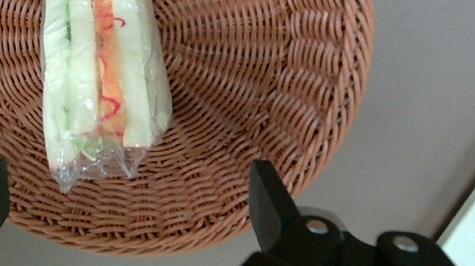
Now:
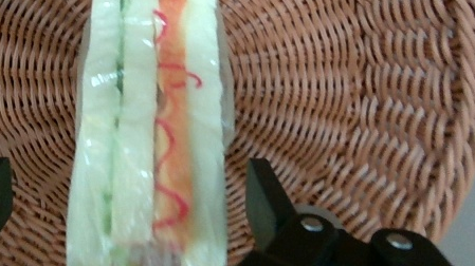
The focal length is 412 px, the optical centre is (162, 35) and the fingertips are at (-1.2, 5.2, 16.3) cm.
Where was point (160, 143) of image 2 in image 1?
[98, 68]
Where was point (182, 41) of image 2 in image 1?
out of view
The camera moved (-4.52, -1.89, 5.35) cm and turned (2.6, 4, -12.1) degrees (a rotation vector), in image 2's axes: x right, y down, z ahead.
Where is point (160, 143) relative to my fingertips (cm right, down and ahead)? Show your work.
Same point in image 1: (98, 68)
Lens distortion: small
With the camera's turn undone = (98, 68) rotated by (-2.6, -4, 12.1) degrees = (60, 70)
Disparity in x = 60 - 160 = -100 px
Pixels from centre = 60 - 162 = -102 px
Depth = (focal length * move right - pixels from centre * move ahead) / disparity = (412 * (-4.52) - (-102) * 5.35) / (-100) = (-1862.24 - (-545.7)) / (-100) = -1316.54 / (-100) = 13.2 cm
Right of the camera = (x - centre x) * depth / focal length = (160 - 162) * 13.2 / 412 = -0.1 cm
Down from the camera = (y - centre y) * depth / focal length = (143 - 35) * 13.2 / 412 = 3.5 cm
Offset = (right, down, depth) - fingertips = (-0.1, 3.5, 13.2) - (-1.2, 5.2, 16.3) = (1.1, -1.7, -3.1) cm
Would closing now pinch that exact spot? no
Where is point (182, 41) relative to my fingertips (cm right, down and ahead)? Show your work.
Same point in image 1: out of view, so can't triangulate
Depth by eye ~ 15.2 cm
Right of the camera = (x - centre x) * depth / focal length = (182 - 162) * 15.2 / 412 = 0.7 cm
Down from the camera = (y - centre y) * depth / focal length = (41 - 35) * 15.2 / 412 = 0.2 cm
Offset = (right, down, depth) - fingertips = (0.7, 0.2, 15.2) - (-1.2, 5.2, 16.3) = (1.9, -5.0, -1.1) cm
Would closing now pinch that exact spot? no
